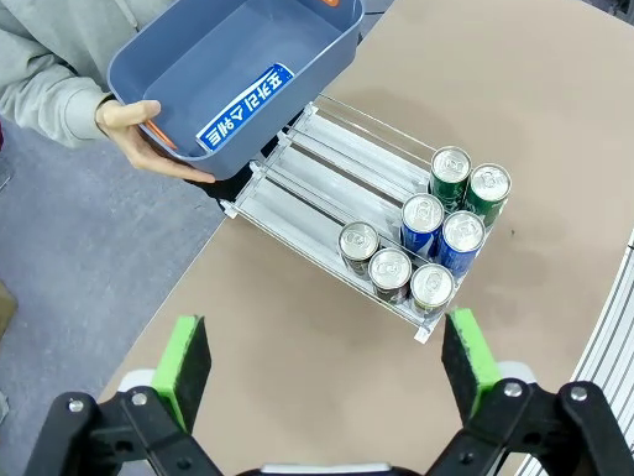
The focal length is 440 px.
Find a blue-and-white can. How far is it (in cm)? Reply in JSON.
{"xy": [464, 231], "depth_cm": 50.9}
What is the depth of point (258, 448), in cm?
56.1
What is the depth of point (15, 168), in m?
2.066
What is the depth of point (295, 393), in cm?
59.1
